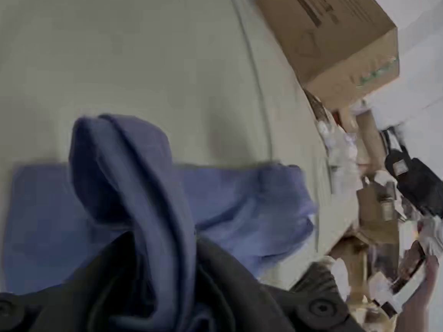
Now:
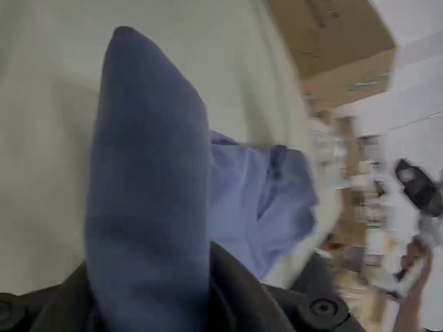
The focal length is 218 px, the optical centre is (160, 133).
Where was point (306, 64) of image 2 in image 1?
[306, 67]
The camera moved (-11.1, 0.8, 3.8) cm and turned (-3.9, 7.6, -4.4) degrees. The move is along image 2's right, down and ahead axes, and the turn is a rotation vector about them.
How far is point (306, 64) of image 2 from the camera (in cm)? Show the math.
In image 1: (306, 67)
Lens distortion: too large to triangulate
Depth by eye ≈ 77.0 cm
